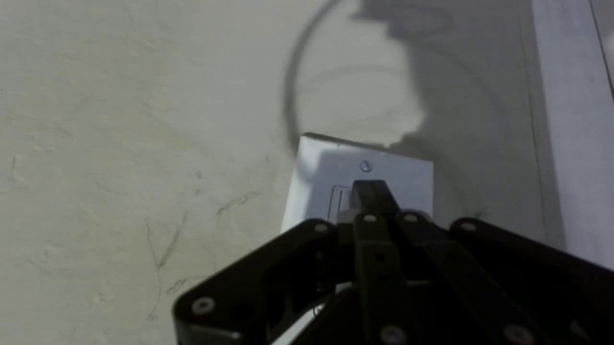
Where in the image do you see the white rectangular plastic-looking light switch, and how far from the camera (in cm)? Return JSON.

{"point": [341, 170], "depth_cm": 20}

